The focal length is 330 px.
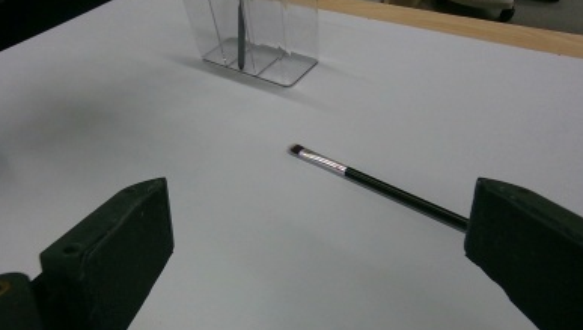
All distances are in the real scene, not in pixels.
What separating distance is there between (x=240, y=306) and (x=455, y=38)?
0.352 metres

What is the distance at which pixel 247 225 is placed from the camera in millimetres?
222

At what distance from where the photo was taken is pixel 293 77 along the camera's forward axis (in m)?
0.323

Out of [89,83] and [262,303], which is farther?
[89,83]

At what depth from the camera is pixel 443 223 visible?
0.211m

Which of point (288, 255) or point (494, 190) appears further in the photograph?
point (288, 255)

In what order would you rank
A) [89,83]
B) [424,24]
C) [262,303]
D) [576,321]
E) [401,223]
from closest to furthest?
[576,321]
[262,303]
[401,223]
[89,83]
[424,24]

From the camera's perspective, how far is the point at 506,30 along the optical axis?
1.320 feet

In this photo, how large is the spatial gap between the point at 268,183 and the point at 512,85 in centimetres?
24.2

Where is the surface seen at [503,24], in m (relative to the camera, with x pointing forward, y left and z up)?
(0.412, -0.266, 0.176)

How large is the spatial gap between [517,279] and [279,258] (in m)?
0.143

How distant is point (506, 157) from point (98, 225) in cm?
26.8

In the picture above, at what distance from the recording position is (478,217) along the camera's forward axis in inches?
3.45

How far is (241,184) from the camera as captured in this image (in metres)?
0.247

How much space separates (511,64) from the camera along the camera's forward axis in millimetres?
322

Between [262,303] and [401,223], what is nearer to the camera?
[262,303]

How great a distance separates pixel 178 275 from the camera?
20.1cm

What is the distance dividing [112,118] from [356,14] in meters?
0.346

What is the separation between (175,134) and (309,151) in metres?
0.123

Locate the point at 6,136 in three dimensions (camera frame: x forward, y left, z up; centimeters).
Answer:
(30.9, 27.3, 2.7)

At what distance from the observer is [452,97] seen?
0.295 m

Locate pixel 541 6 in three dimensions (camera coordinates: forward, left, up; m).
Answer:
(1.644, -1.246, 0.788)

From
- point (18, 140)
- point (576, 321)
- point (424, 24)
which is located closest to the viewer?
point (576, 321)
